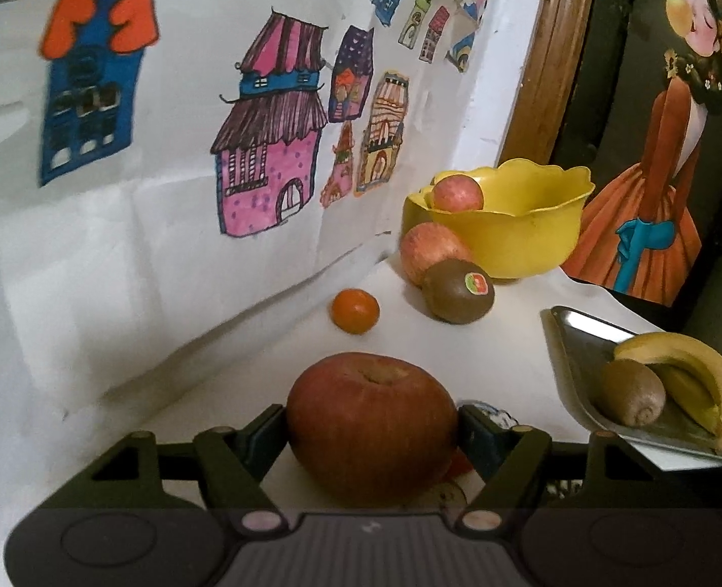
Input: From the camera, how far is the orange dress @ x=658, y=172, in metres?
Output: around 0.706 metres
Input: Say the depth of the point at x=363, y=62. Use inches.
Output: around 8.3 inches
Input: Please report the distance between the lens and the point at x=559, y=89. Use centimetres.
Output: around 46.3 centimetres
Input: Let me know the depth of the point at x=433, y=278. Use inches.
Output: around 11.9 inches
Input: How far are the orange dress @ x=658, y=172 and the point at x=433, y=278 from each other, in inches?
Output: around 34.2 inches
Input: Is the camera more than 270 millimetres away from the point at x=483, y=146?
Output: yes
